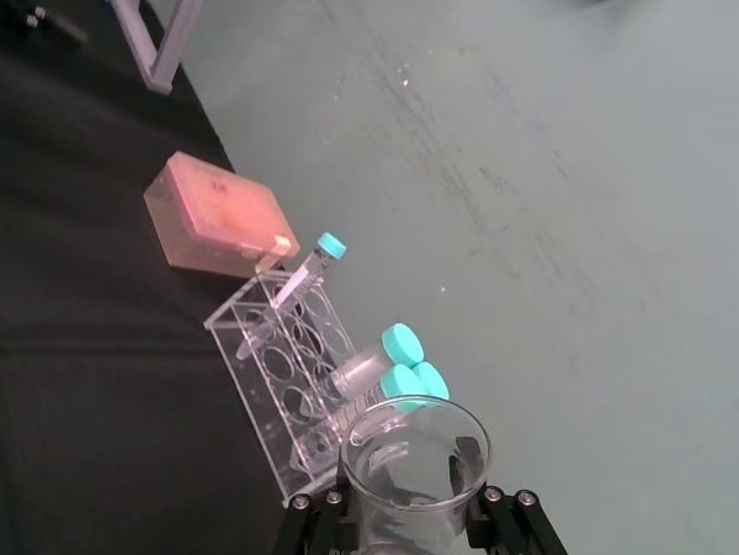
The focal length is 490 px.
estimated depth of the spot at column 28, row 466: 280 mm
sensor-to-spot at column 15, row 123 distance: 455 mm
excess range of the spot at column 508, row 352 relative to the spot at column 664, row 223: 110 mm
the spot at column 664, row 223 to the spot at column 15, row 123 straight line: 676 mm
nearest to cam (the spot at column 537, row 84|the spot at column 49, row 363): the spot at column 49, row 363
